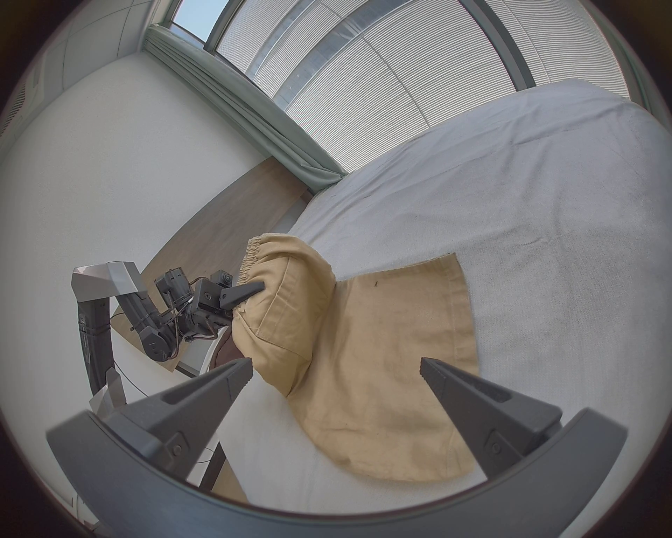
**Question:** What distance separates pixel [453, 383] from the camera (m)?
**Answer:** 0.061m

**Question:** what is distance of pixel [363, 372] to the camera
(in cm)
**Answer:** 21.4cm

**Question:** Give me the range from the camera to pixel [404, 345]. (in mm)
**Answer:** 201mm

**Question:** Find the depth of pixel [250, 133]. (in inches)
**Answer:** 40.5in

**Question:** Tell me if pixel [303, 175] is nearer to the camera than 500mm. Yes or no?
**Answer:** no

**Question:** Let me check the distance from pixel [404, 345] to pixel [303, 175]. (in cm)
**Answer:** 129.8cm

